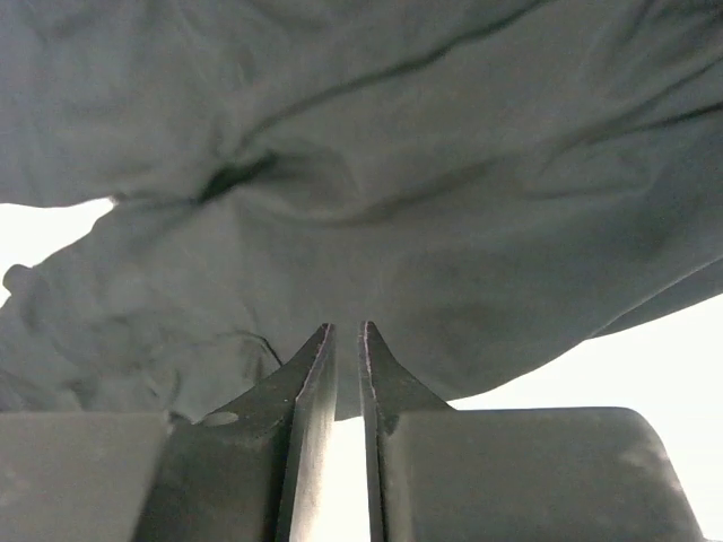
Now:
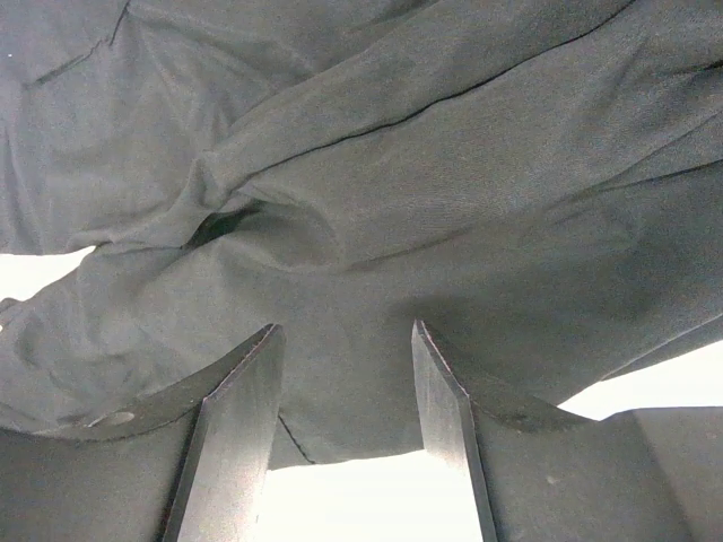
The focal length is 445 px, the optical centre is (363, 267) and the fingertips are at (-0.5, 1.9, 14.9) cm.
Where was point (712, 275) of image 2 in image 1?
out of view
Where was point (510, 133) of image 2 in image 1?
[531, 67]
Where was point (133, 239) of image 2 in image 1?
[147, 195]
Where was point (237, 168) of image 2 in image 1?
[256, 117]
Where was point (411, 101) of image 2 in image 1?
[433, 40]
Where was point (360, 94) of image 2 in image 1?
[383, 34]
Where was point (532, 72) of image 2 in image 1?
[556, 8]
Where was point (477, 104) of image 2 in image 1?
[499, 40]
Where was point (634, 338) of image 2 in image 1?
[644, 278]
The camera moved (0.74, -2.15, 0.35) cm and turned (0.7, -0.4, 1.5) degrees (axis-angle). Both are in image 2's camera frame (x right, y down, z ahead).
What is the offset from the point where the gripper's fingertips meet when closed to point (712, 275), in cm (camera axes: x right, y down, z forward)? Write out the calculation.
Same point in image 1: out of view, so can't triangulate
Depth by eye ~ 13.8 cm
Right of the camera ~ 11.1 cm
Down from the camera ~ 0.3 cm
From the fingertips = (right, down, depth) - fingertips = (11.1, 0.3, 13.8) - (-0.5, 1.9, 14.9) = (11.6, -1.6, -1.1) cm
Between the fingers? no
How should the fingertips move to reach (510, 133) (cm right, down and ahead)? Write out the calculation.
Same point in image 1: (531, 67)
Lens distortion: small
Corrected for the turn = (531, 67) rotated by (-0.7, 0.4, -1.5) degrees = (528, 69)
Shift in y = 69 - 133 = -64 px
Pixels from centre = 69 - 267 = -198 px
Depth = (focal length * move down - pixels from centre * move ahead) / shift = (445 * (-2.15) - (-198) * 0.35) / (-64) = (-956.75 - (-69.3)) / (-64) = -887.45 / (-64) = 13.9 cm
Right of the camera = (x - centre x) * depth / focal length = (510 - 363) * 13.9 / 445 = 4.6 cm
Down from the camera = (y - centre y) * depth / focal length = (133 - 267) * 13.9 / 445 = -4.2 cm
From the fingertips = (right, down, depth) - fingertips = (4.6, -4.2, 13.9) - (-0.5, 1.9, 14.9) = (5.1, -6.1, -1.0) cm
Between the fingers? no
